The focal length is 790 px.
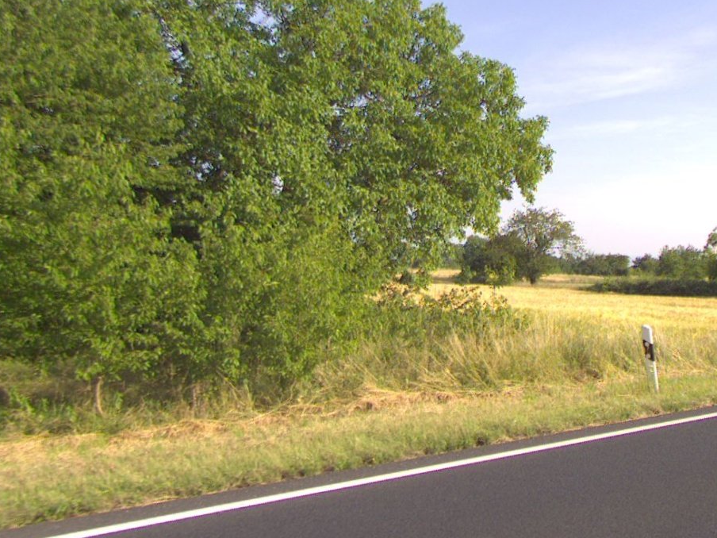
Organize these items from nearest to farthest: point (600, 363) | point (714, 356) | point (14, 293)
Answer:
1. point (14, 293)
2. point (600, 363)
3. point (714, 356)

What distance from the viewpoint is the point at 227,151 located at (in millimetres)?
20457

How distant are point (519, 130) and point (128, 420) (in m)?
18.1

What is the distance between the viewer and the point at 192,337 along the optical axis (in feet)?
36.0

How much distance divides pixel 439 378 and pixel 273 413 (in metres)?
3.00

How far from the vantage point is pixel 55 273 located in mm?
9561

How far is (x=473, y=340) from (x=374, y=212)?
37.9 feet

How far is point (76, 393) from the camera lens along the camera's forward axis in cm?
1176

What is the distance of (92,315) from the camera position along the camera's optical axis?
33.4 ft

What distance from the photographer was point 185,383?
434 inches

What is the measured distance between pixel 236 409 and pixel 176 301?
1.68m

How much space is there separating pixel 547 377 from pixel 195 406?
20.5 ft

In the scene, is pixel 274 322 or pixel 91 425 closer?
pixel 91 425

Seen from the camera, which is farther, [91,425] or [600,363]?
[600,363]

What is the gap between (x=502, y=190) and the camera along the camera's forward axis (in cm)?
2646

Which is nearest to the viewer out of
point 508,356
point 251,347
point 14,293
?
point 14,293

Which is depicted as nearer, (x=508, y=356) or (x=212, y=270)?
(x=212, y=270)

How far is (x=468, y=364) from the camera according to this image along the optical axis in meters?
13.1

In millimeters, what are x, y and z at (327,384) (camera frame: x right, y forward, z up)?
(-454, 12205, -1721)

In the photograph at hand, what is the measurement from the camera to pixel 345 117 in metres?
22.5

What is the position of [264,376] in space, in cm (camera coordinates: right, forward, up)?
(-147, 1260, -165)

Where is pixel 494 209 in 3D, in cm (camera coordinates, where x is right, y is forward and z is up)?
(442, 2521, 185)

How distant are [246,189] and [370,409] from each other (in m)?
8.54
